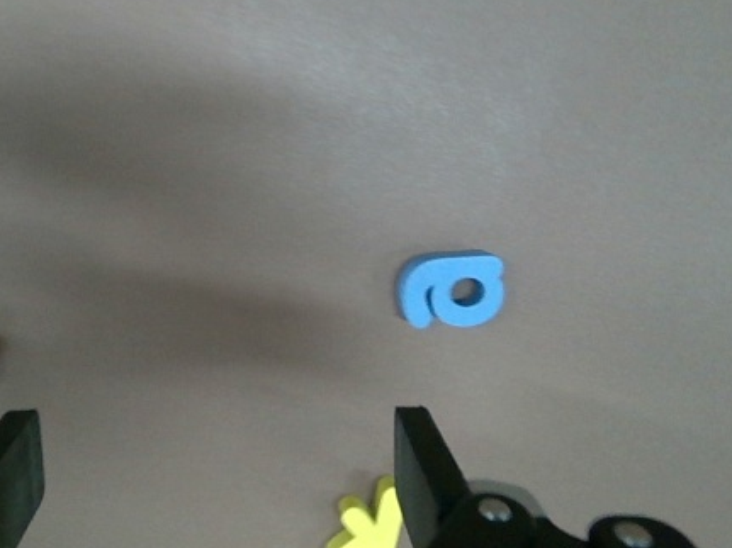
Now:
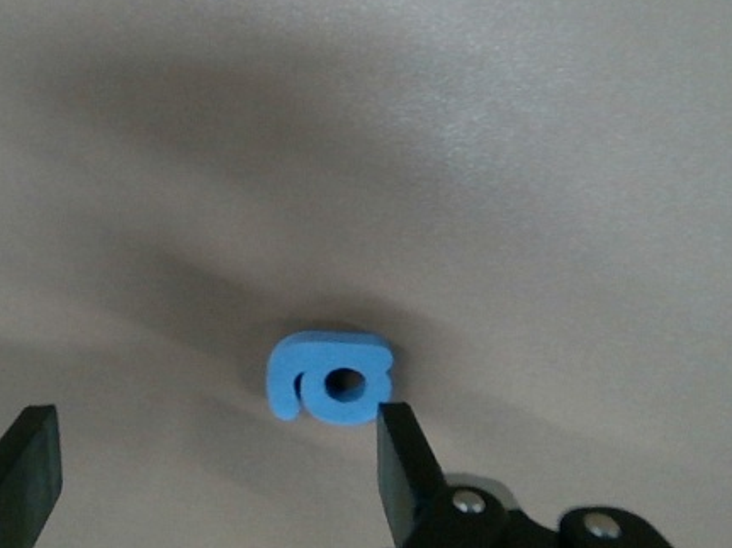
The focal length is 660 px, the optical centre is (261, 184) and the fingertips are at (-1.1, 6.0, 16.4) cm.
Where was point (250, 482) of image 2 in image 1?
[396, 385]
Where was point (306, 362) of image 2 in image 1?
[433, 276]
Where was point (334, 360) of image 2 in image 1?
[456, 272]
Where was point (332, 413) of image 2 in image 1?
[459, 317]
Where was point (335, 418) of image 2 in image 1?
[463, 321]
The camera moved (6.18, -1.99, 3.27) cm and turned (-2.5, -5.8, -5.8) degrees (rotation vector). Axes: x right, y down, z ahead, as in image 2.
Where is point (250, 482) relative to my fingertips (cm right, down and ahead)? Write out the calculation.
Match in image 1: (396, 385)
Lens distortion: small
Without the rotation = (396, 385) rotated by (2.5, 5.8, 5.8) degrees = (445, 375)
Parallax in x = 445 - 250 = 195 px
Pixels from centre = 445 - 261 = 184 px
Depth = (focal length × move right - pixels from centre × move ahead) / parallax = (660 × 6.18 - 184 × 3.27) / 195 = (4078.8 - 601.68) / 195 = 3477.12 / 195 = 17.8 cm
Right of the camera = (x - centre x) × depth / focal length = (250 - 261) × 17.8 / 660 = -0.3 cm
Down from the camera = (y - centre y) × depth / focal length = (482 - 184) × 17.8 / 660 = 8.0 cm
Offset = (right, down, depth) - fingertips = (-0.3, 8.0, 17.8) - (-1.1, 6.0, 16.4) = (0.8, 2.0, 1.4) cm
Between the fingers? no
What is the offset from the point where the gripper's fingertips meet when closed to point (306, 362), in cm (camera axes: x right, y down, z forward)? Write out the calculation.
Match in image 1: (433, 276)
Lens distortion: small
Without the rotation = (433, 276) rotated by (2.5, 5.8, 5.8) degrees = (496, 270)
Parallax in x = 496 - 306 = 190 px
Pixels from centre = 496 - 261 = 235 px
Depth = (focal length × move right - pixels from centre × move ahead) / parallax = (660 × 6.18 - 235 × 3.27) / 190 = (4078.8 - 768.45) / 190 = 3310.35 / 190 = 17.4 cm
Right of the camera = (x - centre x) × depth / focal length = (306 - 261) × 17.4 / 660 = 1.2 cm
Down from the camera = (y - centre y) × depth / focal length = (362 - 184) × 17.4 / 660 = 4.7 cm
Offset = (right, down, depth) - fingertips = (1.2, 4.7, 17.4) - (-1.1, 6.0, 16.4) = (2.3, -1.3, 1.0) cm
Between the fingers? maybe
